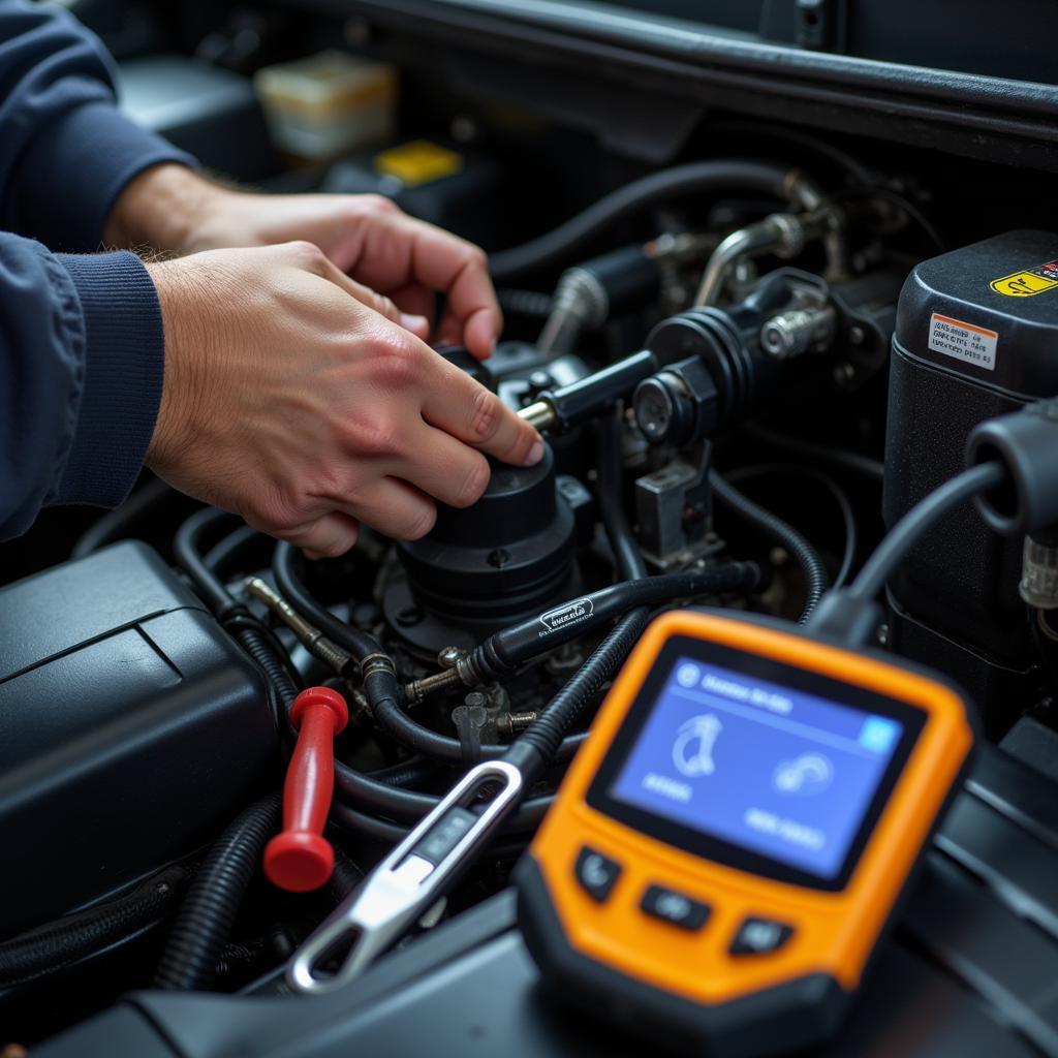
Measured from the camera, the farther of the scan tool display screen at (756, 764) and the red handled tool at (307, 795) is the red handled tool.
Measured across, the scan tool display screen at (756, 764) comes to 3.6 in.
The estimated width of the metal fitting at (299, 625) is 0.3 in.
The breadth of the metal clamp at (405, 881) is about 0.9 in.
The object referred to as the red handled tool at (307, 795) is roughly 3.3 in long.
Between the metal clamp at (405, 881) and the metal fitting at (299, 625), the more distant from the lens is the metal fitting.
